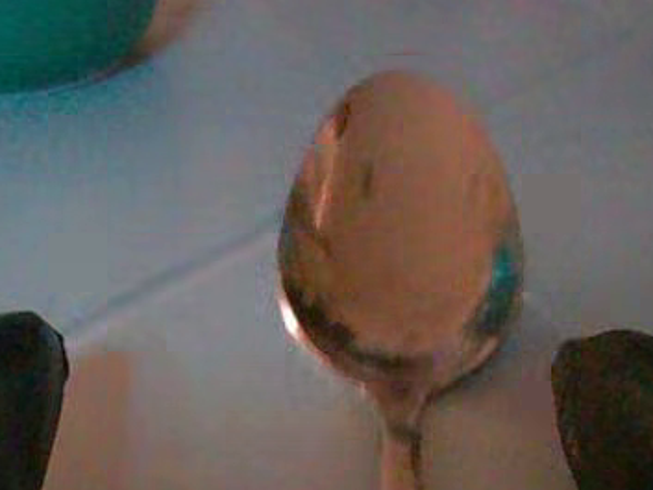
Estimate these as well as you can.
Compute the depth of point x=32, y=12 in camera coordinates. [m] 0.175
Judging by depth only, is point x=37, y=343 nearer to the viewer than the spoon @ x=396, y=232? Yes.
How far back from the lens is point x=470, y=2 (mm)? 227
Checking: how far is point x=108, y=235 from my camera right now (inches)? 5.4
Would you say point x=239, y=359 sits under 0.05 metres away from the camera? No.
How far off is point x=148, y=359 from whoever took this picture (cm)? 11.3
